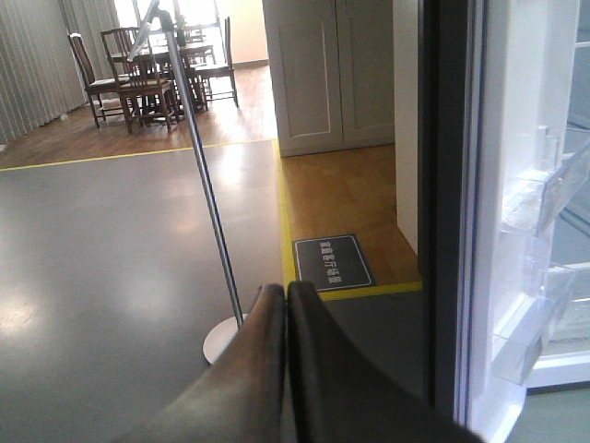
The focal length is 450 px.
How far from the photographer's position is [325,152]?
3469 mm

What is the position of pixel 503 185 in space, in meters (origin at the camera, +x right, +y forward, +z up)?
(0.337, 0.705, 0.023)

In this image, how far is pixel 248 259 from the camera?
81.95 inches

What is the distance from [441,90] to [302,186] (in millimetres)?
2256

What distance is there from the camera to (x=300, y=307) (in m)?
0.101

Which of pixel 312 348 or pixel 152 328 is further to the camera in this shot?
pixel 152 328

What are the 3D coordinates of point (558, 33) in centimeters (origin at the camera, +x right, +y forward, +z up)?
(45.2, 75.7, 27.7)

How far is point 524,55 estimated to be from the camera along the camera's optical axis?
693 mm

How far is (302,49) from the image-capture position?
3264mm

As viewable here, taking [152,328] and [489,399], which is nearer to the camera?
[489,399]

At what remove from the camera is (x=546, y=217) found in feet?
2.183

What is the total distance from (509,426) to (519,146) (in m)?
0.685

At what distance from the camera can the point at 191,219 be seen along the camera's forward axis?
2.591 m

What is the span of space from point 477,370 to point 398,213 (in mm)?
1487

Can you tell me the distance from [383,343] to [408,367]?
0.407 ft

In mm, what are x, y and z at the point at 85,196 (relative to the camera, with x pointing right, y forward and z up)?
(-1374, 3161, 34)

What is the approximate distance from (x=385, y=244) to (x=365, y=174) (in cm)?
94.1

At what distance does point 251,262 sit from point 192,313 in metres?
0.402

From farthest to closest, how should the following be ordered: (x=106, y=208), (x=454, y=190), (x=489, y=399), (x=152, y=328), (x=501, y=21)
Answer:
(x=106, y=208)
(x=152, y=328)
(x=489, y=399)
(x=454, y=190)
(x=501, y=21)

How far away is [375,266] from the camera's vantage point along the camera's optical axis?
190.0 cm

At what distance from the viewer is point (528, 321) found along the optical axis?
2.909 ft

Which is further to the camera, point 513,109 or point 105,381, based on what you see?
point 105,381

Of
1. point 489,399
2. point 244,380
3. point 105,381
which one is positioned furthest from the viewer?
point 105,381
